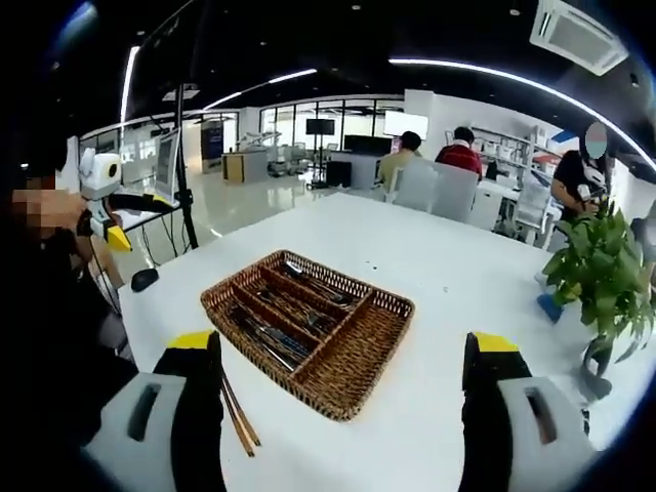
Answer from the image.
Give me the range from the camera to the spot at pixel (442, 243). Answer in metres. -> About 0.723 metres.
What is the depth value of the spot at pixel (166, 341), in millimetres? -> About 284 millimetres.
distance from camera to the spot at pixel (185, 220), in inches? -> About 28.5 inches.
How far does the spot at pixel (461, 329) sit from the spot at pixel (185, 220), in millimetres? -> About 993 millimetres.
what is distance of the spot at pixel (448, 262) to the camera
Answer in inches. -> About 23.7 inches.
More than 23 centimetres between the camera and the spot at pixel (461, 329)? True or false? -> True.
